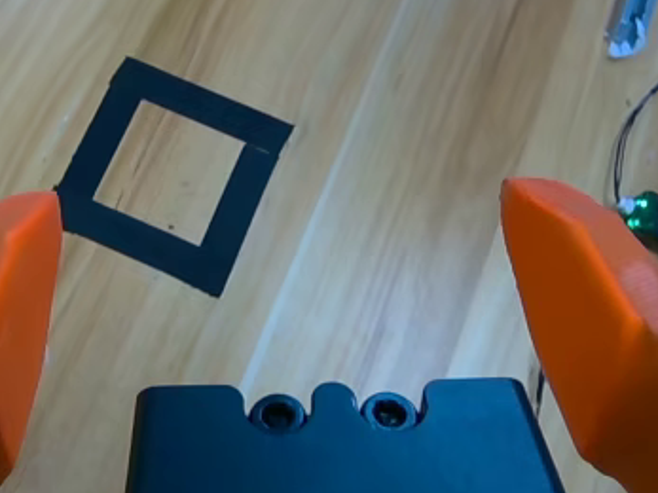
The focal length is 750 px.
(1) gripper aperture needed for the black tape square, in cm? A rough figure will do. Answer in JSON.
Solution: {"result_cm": 10}
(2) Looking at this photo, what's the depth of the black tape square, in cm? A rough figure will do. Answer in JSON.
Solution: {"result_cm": 38}
